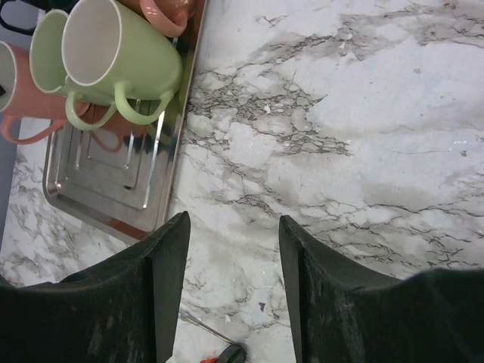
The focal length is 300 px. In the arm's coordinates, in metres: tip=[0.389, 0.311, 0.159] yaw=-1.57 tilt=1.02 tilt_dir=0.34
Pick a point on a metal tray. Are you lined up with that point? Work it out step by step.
Metal tray: at (108, 177)
Going straight down, the gripper lands at: (312, 212)
Offset right in the picture ≈ -0.280 m
Offset up in the picture ≈ 0.048 m
Picture right, in the arm's axes = (cos(yaw), sin(yaw)) = (cos(-1.57), sin(-1.57)) = (0.001, -1.000)
Picture up, in the arm's axes = (-sin(yaw), cos(yaw)) = (1.000, 0.001)
Move = offset right × picture right + offset up × picture up = -0.280 × (0.001, -1.000) + 0.048 × (1.000, 0.001) = (0.048, 0.280) m
New position = tip + move = (0.389, 0.311) + (0.048, 0.280) = (0.437, 0.591) m
Length of the move = √(0.048² + 0.280²) = 0.284 m
Lined up (within 0.02 m)? 0.284 ≥ 0.02, so no
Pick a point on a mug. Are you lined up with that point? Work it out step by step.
Mug: at (116, 56)
Going straight down, the gripper lands at: (312, 212)
Offset right in the picture ≈ -0.131 m
Offset up in the picture ≈ 0.135 m
Picture right, in the arm's axes = (cos(yaw), sin(yaw)) = (cos(-1.57), sin(-1.57)) = (0.001, -1.000)
Picture up, in the arm's axes = (-sin(yaw), cos(yaw)) = (1.000, 0.001)
Move = offset right × picture right + offset up × picture up = -0.131 × (0.001, -1.000) + 0.135 × (1.000, 0.001) = (0.135, 0.131) m
New position = tip + move = (0.389, 0.311) + (0.135, 0.131) = (0.524, 0.442) m
Length of the move = √(0.135² + 0.131²) = 0.188 m
Lined up (within 0.02 m)? 0.188 ≥ 0.02, so no
